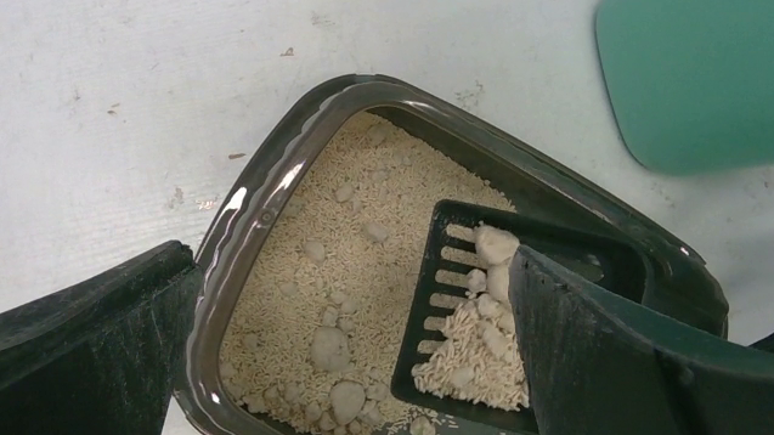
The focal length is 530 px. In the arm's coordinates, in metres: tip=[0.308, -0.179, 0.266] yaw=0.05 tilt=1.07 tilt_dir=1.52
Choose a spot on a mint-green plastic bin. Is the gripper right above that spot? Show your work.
Mint-green plastic bin: pixel (739, 22)
Where the gripper would land: (304, 272)
Offset right in the image ≈ 0.246 m
Offset up in the image ≈ 0.146 m
Image right, in the arm's axes = (cos(yaw), sin(yaw)) = (cos(0.05), sin(0.05)) = (0.999, 0.050)
Image up, in the arm's axes = (-sin(yaw), cos(yaw)) = (-0.050, 0.999)
Move = offset right × image right + offset up × image up = 0.246 × (0.999, 0.050) + 0.146 × (-0.050, 0.999) = (0.238, 0.158) m
Goal = tip + move = (0.308, -0.179) + (0.238, 0.158) = (0.546, -0.021) m
Distance to move = √(0.238² + 0.158²) = 0.286 m
Lined up (within 0.02 m)? 0.286 ≥ 0.02, so no
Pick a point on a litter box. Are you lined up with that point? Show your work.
Litter box: pixel (553, 196)
Where the gripper would land: (304, 272)
Offset right in the image ≈ 0.160 m
Offset up in the image ≈ 0.050 m
Image right, in the arm's axes = (cos(yaw), sin(yaw)) = (cos(0.05), sin(0.05)) = (0.999, 0.050)
Image up, in the arm's axes = (-sin(yaw), cos(yaw)) = (-0.050, 0.999)
Move = offset right × image right + offset up × image up = 0.160 × (0.999, 0.050) + 0.050 × (-0.050, 0.999) = (0.157, 0.058) m
Goal = tip + move = (0.308, -0.179) + (0.157, 0.058) = (0.465, -0.121) m
Distance to move = √(0.157² + 0.058²) = 0.167 m
Lined up (within 0.02 m)? 0.167 ≥ 0.02, so no
